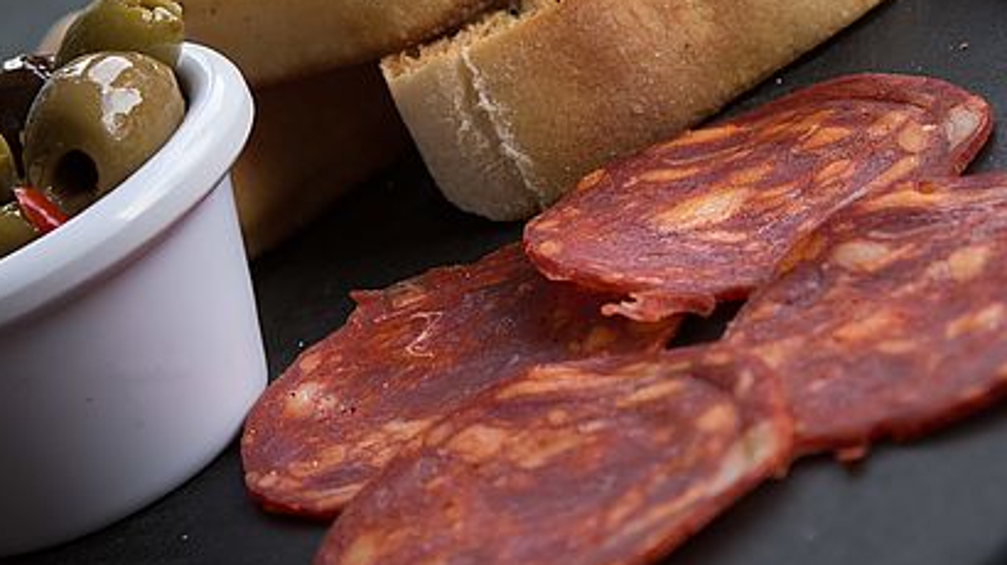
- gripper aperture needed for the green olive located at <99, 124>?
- 17 mm
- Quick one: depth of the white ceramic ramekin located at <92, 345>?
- 510 mm
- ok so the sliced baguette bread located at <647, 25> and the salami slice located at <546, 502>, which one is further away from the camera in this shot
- The sliced baguette bread
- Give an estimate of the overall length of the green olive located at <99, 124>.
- 25 mm
